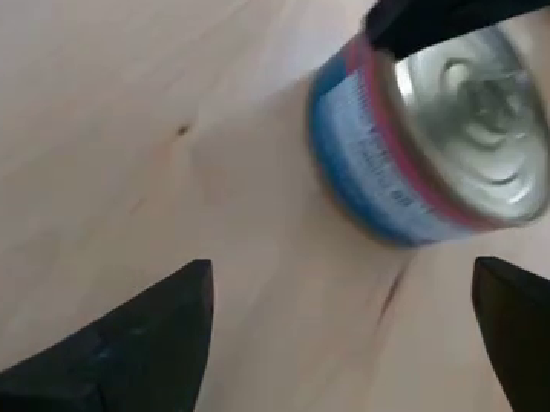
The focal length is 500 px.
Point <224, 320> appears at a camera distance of 130 mm.
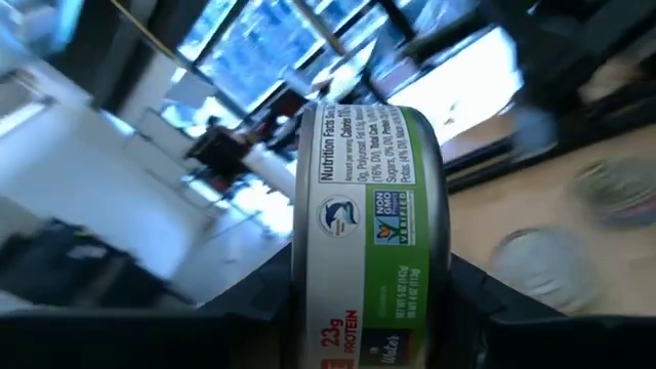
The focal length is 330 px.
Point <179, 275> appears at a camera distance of 4393 mm.
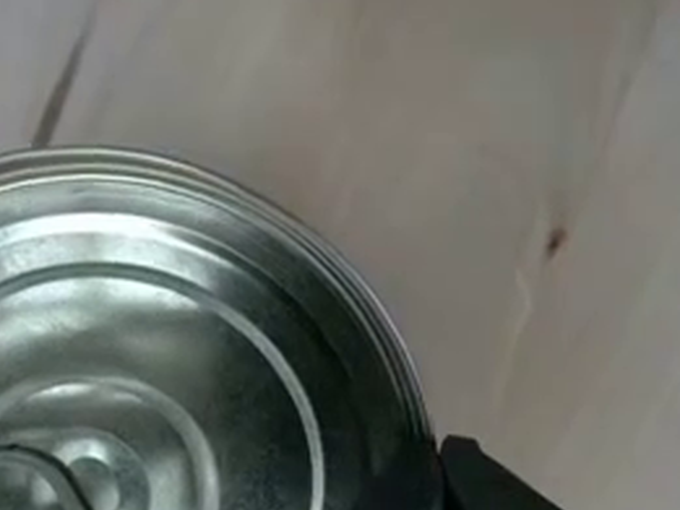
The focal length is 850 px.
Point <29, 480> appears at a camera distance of 97 mm.
